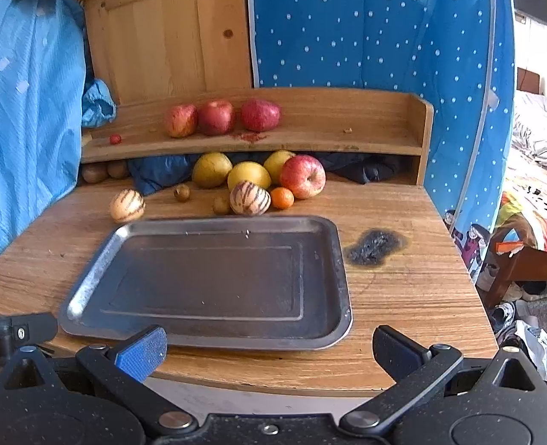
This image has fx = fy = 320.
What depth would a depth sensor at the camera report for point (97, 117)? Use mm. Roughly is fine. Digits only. 555
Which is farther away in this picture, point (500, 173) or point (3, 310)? point (500, 173)
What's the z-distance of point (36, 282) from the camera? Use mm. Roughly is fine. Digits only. 343
